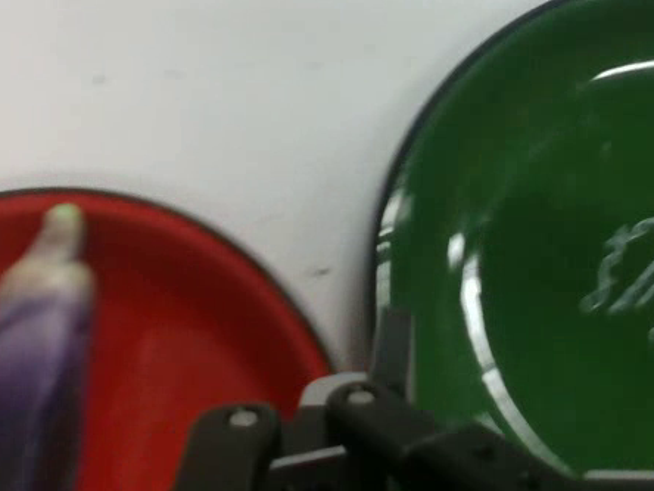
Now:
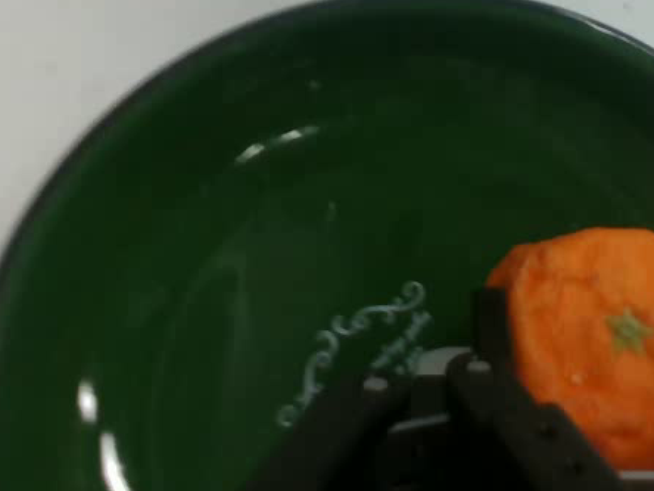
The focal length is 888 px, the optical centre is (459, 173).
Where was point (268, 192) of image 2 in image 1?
[559, 133]
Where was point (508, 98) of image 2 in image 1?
out of view
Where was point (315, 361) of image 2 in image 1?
[609, 260]
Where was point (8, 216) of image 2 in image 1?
[357, 158]
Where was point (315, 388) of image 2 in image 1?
[611, 281]
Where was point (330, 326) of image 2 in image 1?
[616, 235]
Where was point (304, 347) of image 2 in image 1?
[598, 249]
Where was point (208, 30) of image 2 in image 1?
[491, 11]
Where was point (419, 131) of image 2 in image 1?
out of view
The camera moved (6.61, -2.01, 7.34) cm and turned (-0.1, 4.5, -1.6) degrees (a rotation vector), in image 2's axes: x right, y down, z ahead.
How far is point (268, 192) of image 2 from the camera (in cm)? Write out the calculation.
Match in image 1: (559, 133)
Lens distortion: small
Without the rotation = (559, 133) rotated by (0.1, -4.5, 1.6) degrees = (490, 134)
Parallax in x = 490 - 268 = 222 px
Pixels from centre = 490 - 459 = 31 px
Depth = (focal length * move right - pixels from centre * move ahead) / parallax = (888 * 6.61 - 31 * 7.34) / 222 = (5869.68 - 227.54) / 222 = 5642.14 / 222 = 25.4 cm
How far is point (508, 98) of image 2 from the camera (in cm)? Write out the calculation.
Match in image 1: out of view, so can't triangulate
Depth by eye ≈ 26.0 cm
